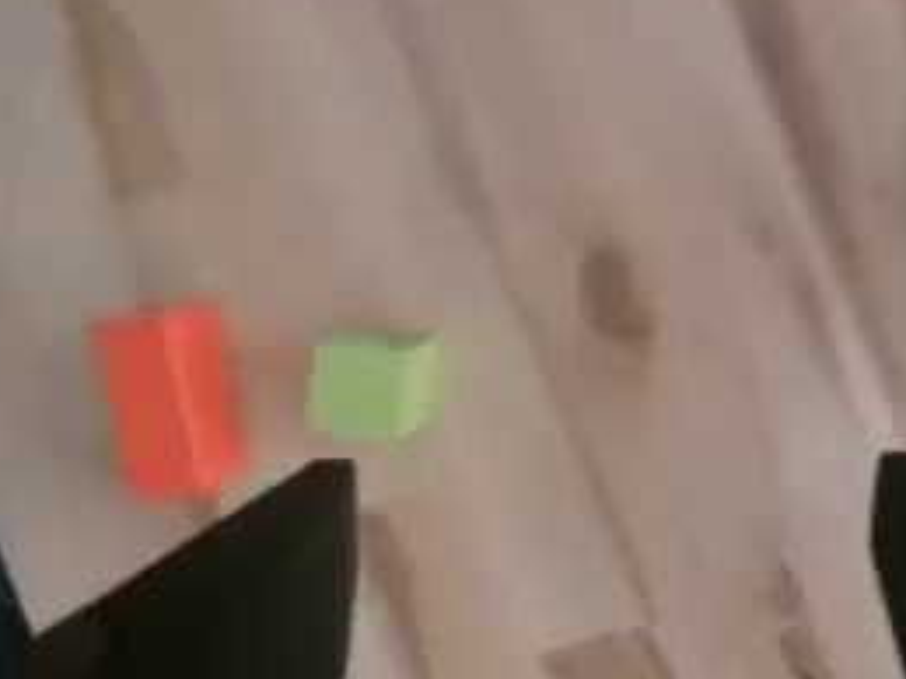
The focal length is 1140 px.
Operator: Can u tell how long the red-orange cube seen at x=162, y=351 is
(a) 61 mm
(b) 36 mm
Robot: a
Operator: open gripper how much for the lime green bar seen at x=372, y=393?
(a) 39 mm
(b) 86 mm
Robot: a
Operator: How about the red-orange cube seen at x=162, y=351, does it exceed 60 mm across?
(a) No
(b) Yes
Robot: a
